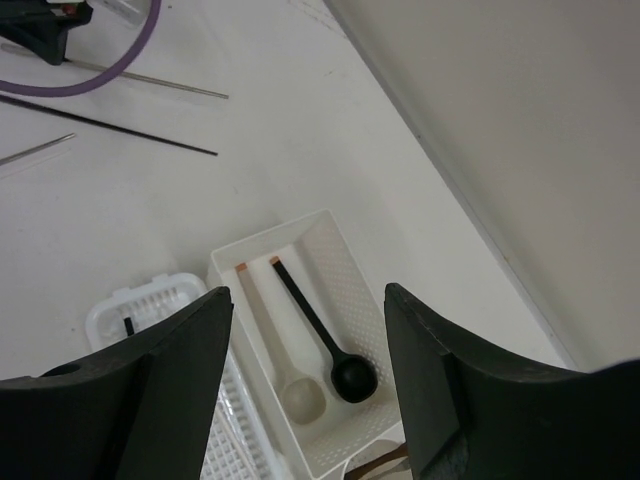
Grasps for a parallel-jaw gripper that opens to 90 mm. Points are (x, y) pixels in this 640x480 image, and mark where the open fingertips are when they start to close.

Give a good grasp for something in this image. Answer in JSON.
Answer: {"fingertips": [[133, 280], [154, 319]]}

